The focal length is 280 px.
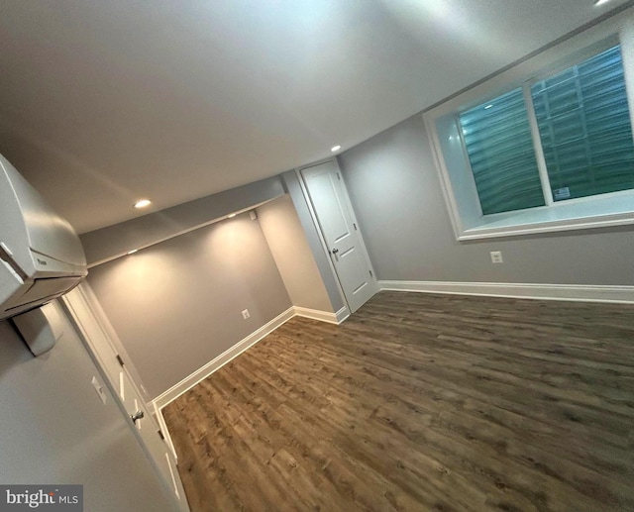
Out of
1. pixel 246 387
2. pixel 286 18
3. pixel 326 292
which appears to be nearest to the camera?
pixel 286 18

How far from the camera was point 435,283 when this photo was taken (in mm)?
3684

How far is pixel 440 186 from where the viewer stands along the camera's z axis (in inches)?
123

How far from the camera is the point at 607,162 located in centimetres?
244

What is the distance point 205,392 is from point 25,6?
143 inches

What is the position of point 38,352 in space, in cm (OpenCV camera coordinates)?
(-87, 30, 88)

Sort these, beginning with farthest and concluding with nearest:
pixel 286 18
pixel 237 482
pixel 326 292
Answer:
pixel 326 292 > pixel 237 482 > pixel 286 18

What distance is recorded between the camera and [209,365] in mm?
3746

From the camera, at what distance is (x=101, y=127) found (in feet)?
3.22

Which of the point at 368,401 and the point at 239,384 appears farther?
the point at 239,384

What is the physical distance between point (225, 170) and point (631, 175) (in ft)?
11.0

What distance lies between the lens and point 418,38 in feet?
3.83

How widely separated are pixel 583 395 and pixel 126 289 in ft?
13.6

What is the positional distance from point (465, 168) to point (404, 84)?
1868 mm

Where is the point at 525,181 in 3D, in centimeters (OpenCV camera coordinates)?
(217, -77, 294)

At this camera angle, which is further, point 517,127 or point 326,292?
point 326,292

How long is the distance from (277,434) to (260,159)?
2.28 m

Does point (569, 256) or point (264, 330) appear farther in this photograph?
point (264, 330)

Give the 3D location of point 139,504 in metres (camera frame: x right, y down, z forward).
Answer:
(-0.70, 0.98, 1.11)

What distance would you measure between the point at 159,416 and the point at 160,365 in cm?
55

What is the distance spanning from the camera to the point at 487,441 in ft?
5.71

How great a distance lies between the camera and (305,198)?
3.68 m

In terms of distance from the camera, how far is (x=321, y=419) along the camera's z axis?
7.76 feet
